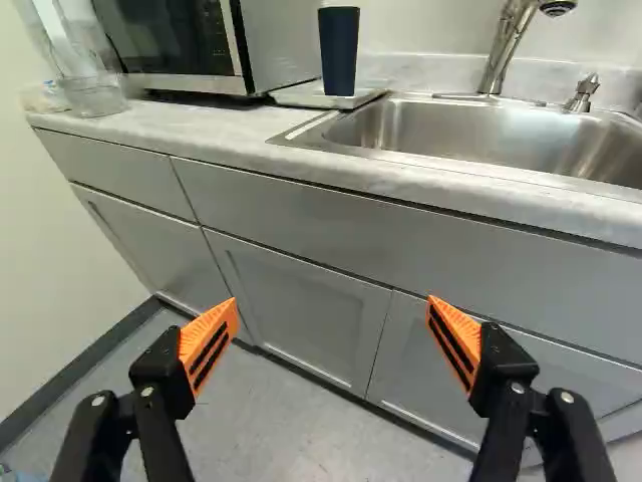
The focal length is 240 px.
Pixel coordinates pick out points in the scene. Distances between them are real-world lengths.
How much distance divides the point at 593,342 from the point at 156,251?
103.2 cm

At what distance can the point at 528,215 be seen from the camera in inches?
9.80

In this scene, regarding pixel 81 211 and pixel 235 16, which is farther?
pixel 81 211

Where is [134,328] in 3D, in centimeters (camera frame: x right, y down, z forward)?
(-88.5, 35.1, 107.5)

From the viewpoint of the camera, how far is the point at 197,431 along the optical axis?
79.6cm

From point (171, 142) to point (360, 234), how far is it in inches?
14.93

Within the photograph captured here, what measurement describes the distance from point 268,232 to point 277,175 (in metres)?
0.132

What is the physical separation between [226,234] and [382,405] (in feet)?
2.303

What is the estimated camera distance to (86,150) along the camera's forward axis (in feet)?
1.902

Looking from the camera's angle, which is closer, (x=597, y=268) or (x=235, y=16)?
(x=597, y=268)

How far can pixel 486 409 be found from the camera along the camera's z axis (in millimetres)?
113

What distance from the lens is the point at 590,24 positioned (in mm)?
510

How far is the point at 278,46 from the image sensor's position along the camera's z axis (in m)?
0.561

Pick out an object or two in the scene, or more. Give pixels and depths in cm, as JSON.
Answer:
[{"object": "tray", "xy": [296, 95], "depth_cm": 55.0}, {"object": "microwave", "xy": [187, 45], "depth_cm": 52.1}, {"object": "desk", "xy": [216, 126], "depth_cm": 45.9}, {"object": "faucet", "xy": [508, 45], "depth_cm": 49.4}, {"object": "sink", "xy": [450, 130], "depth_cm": 62.6}]

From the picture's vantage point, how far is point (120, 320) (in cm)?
102.0

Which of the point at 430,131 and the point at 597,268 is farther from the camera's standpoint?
the point at 430,131

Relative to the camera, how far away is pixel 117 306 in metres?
1.042

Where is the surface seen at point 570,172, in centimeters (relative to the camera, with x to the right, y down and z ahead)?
(55.9, -18.4, 54.6)
